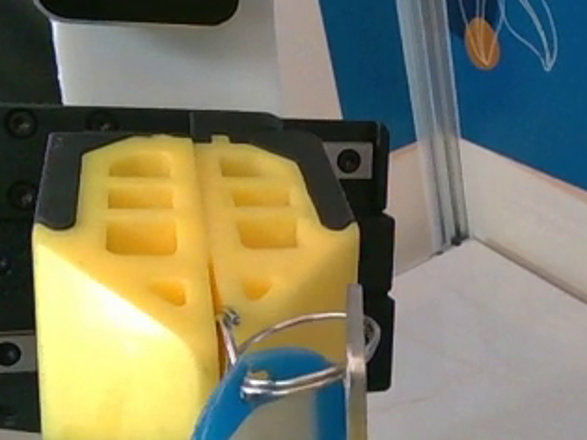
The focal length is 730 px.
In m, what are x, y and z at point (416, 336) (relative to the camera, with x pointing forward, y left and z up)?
(0.806, -0.138, -0.130)

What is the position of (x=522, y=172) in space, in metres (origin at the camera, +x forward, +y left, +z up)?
(0.838, -0.268, 0.055)

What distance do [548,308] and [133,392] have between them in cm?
76.5

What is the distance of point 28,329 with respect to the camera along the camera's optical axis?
171mm

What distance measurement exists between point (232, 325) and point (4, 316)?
0.093m

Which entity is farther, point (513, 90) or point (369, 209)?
point (513, 90)

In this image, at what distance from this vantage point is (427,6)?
0.855 m

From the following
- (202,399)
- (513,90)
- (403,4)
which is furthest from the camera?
(403,4)

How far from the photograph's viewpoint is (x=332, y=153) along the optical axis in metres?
0.178

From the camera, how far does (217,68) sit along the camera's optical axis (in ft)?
0.573

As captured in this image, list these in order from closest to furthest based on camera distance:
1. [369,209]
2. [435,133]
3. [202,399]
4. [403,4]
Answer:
[202,399] < [369,209] < [403,4] < [435,133]

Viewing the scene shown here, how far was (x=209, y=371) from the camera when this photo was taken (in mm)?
91

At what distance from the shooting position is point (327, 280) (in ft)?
0.359

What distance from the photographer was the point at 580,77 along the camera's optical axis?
0.698 m

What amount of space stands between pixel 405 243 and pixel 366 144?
83.4cm

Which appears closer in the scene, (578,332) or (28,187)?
(28,187)

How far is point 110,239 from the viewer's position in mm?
110

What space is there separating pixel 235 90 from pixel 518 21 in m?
0.646

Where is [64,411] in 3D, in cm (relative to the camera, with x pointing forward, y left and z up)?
(10.5, 3.2, -2.7)

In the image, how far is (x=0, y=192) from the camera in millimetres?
159

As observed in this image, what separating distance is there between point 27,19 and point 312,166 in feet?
0.446

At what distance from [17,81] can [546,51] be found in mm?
617

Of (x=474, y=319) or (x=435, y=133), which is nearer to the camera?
(x=474, y=319)
